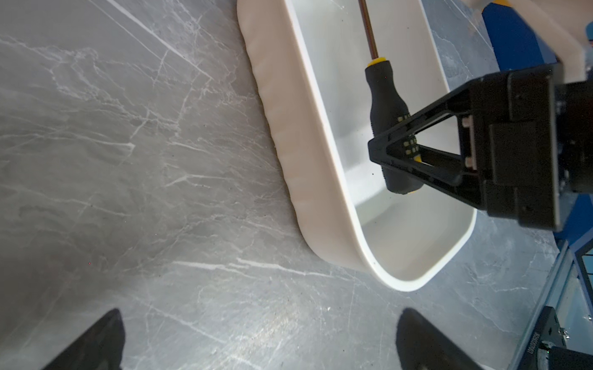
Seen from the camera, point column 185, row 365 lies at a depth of 15.4 cm.
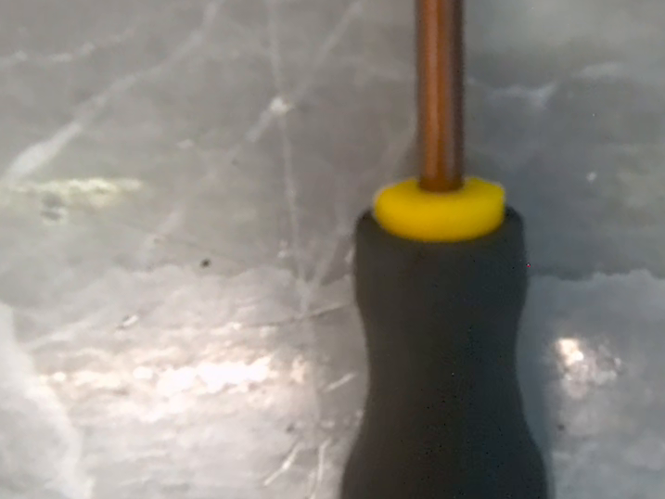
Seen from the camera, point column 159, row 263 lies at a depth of 8.6 cm.
